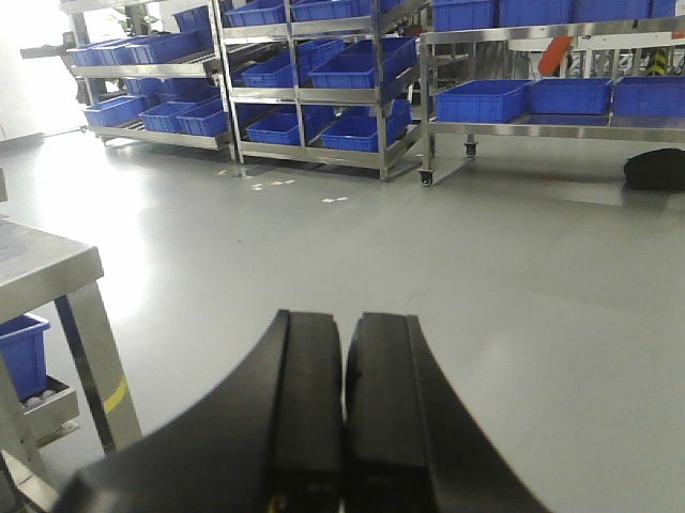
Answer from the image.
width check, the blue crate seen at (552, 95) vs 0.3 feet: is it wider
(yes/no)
yes
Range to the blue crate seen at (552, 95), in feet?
9.5 feet
